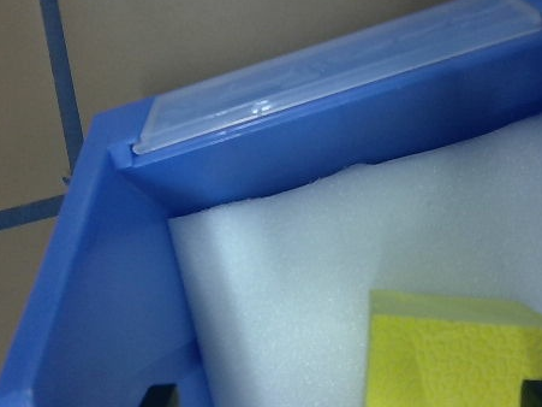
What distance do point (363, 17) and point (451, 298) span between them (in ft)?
0.464

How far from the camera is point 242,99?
0.217 meters

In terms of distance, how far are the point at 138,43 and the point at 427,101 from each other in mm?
159

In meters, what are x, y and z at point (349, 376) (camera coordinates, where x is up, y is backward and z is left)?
(-0.071, -0.227, -0.032)

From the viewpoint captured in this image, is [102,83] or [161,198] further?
[102,83]

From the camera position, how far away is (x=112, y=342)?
0.182 metres

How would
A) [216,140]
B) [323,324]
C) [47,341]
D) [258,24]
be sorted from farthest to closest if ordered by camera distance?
1. [258,24]
2. [323,324]
3. [216,140]
4. [47,341]

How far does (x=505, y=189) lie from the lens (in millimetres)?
221

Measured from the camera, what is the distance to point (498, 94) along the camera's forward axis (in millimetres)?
208

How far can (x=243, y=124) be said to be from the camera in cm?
20.6

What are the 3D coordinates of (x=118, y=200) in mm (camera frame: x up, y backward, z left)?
(1, -211, 57)

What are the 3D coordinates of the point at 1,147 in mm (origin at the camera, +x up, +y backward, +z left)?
(30, -302, 142)

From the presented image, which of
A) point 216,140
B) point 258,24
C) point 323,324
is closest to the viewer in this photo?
point 216,140

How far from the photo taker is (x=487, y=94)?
208 millimetres

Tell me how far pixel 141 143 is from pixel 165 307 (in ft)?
0.212

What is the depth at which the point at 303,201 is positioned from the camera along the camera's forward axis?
237 mm

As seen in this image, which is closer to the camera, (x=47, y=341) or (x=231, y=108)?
(x=47, y=341)

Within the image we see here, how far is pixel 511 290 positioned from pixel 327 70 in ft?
0.372

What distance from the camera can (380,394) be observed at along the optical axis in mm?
166

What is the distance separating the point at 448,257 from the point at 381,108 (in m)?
0.067

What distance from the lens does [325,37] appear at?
10.73 inches

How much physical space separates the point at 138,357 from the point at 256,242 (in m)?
0.069

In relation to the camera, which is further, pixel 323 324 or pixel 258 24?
pixel 258 24
